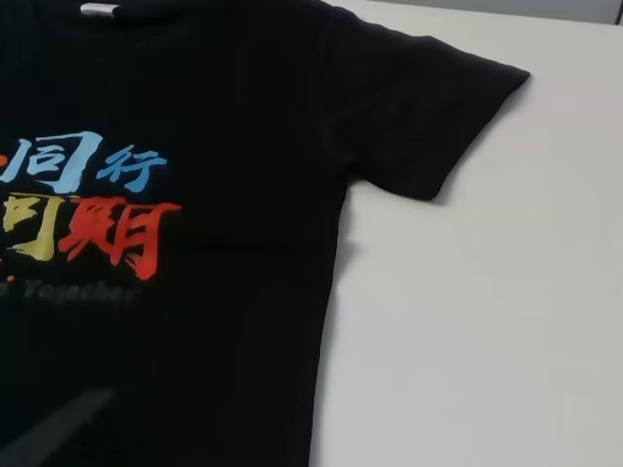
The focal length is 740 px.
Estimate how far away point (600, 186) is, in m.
0.52
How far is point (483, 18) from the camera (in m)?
0.66
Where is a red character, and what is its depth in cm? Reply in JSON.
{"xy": [91, 223], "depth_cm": 47.6}
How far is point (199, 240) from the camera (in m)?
0.47
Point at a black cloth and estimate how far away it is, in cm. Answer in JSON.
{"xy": [189, 131], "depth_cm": 54.3}
